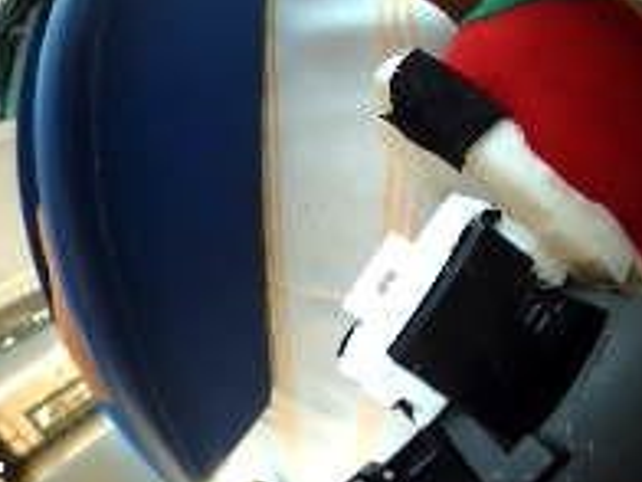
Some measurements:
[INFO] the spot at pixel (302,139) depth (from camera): 11 cm
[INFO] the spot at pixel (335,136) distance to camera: 11 cm
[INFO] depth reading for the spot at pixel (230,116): 9 cm
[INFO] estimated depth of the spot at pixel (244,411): 12 cm
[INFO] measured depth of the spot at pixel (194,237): 8 cm
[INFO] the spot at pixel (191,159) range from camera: 8 cm
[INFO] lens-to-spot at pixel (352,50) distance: 9 cm
